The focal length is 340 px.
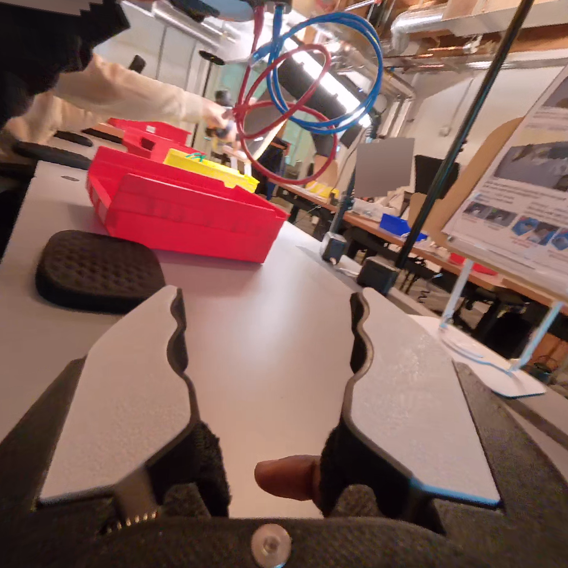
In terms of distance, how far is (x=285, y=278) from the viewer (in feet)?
2.049

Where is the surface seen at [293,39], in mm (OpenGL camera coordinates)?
(20, 615, -934)

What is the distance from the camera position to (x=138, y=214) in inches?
18.93

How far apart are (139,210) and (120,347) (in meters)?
0.434

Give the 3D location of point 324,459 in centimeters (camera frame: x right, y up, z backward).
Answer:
(2.1, -9.7, -18.1)

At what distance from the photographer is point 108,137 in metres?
1.690

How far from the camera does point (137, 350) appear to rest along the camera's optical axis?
89mm

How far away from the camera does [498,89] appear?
16.145ft

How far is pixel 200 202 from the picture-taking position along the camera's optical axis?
516mm

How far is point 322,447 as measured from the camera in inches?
10.28

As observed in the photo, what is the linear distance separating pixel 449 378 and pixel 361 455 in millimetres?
32

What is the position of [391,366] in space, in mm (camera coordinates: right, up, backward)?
(27, -22, -88)

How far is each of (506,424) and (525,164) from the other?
630 mm

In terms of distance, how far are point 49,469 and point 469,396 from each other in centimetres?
8.9

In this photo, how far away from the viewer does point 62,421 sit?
0.069 m

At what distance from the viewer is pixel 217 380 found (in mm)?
290

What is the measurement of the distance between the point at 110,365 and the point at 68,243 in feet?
1.258
